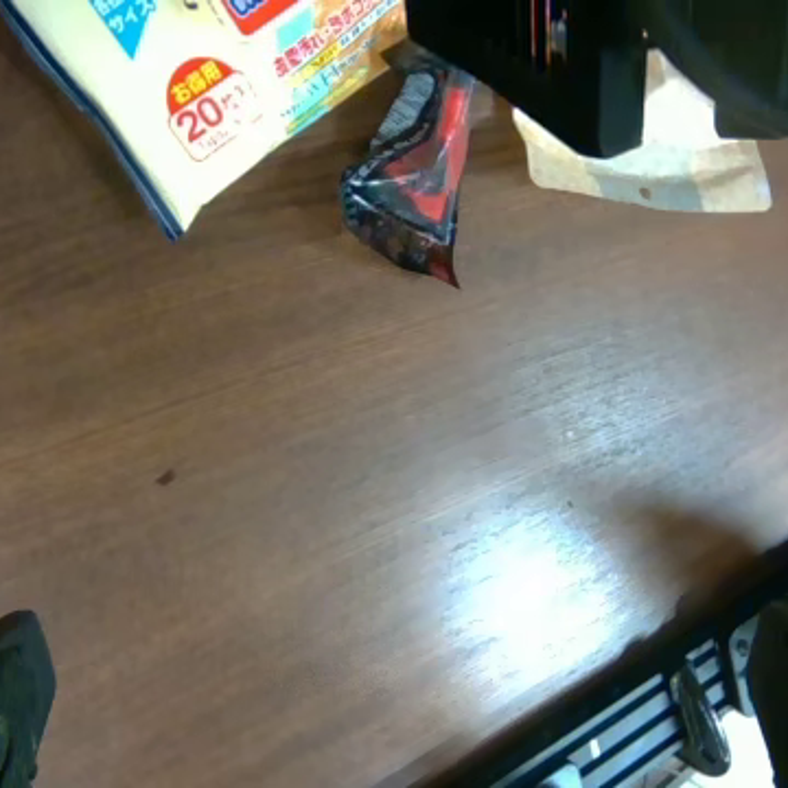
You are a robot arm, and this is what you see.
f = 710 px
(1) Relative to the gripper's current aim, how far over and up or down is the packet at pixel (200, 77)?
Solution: Left by 8.3 centimeters, up by 6.1 centimeters.
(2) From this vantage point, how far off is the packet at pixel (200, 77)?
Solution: 28.9 centimeters.
